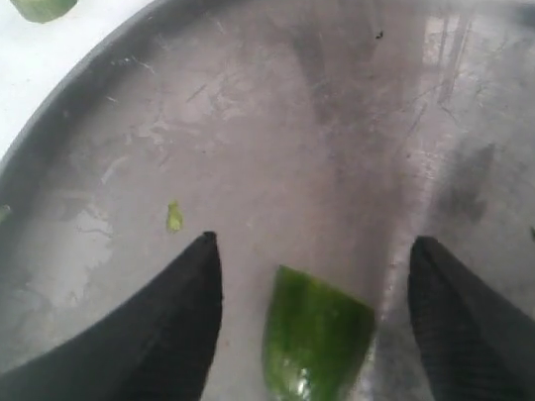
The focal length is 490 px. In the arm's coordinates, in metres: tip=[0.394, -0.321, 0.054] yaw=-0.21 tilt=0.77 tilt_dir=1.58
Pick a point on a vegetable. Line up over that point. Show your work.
Vegetable: pixel (317, 338)
Going straight down, the gripper lands at: (330, 280)
Offset right in the picture ~ -0.003 m
Offset up in the picture ~ -0.015 m
Picture right, in the arm's axes = (cos(yaw), sin(yaw)) = (cos(-0.21), sin(-0.21)) = (0.978, -0.208)
Picture up, in the arm's axes = (-sin(yaw), cos(yaw)) = (0.208, 0.978)
Move = offset right * picture right + offset up * picture up = -0.003 * (0.978, -0.208) + (-0.015) * (0.208, 0.978) = (-0.006, -0.014) m
Target = tip + move = (0.394, -0.321) + (-0.006, -0.014) = (0.388, -0.335) m
Length of the move = sqrt((-0.006)**2 + (-0.014)**2) = 0.015 m
Already lined up (within 0.02 m)? 0.015 < 0.02, so yes
